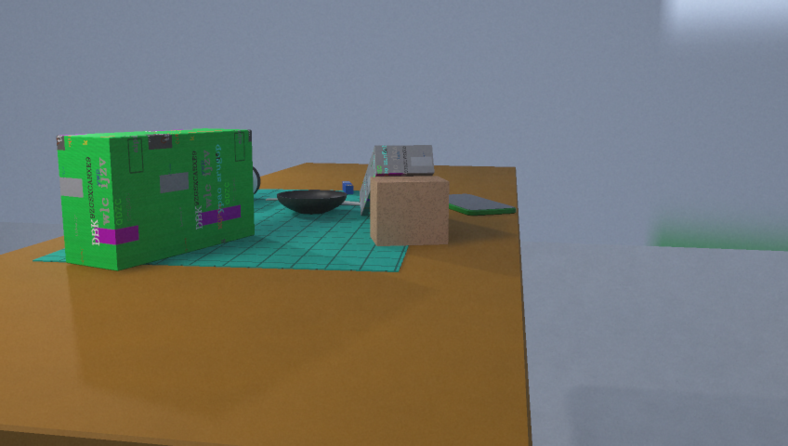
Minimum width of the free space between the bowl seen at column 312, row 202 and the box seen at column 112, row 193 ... 12.2 centimetres
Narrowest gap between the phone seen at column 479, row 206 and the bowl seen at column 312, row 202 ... 14.8 centimetres
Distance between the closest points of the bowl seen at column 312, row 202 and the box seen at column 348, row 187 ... 13.8 centimetres
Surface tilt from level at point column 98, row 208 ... 90°
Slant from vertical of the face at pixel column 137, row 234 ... 0°
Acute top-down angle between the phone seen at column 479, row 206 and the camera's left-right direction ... 70°
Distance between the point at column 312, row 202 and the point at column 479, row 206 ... 23.4 centimetres
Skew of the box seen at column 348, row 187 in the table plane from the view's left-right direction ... 80°
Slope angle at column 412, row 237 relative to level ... 90°
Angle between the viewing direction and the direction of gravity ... 80°
